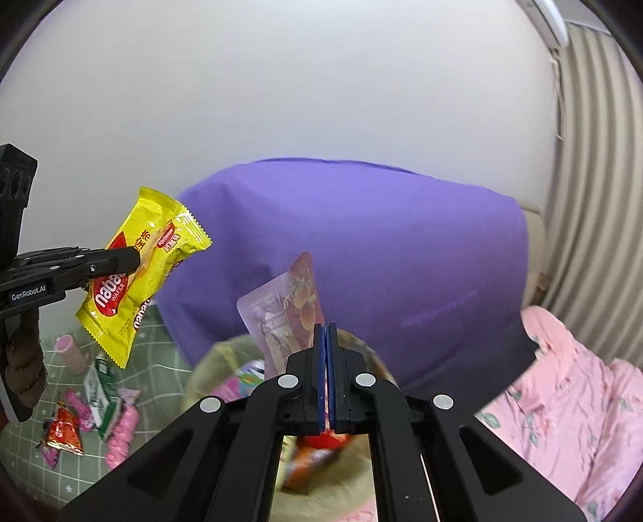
1. is the point at (x=225, y=353) further away than 300 millimetres from cam
Answer in JSON.
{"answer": false}
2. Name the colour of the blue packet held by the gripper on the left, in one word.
Yellow
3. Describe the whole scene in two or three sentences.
A black gripper reaches toward a round, light-coloured container holding several packages, while another gripper on the left holds up a packet. Various small items lie on a green checked surface at the lower left. Behind them are a large cloth-draped shape, a plain pale wall, pink floral fabric and a pleated curtain.
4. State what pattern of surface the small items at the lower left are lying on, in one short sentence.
They are lying on a green surface with a checked grid pattern.
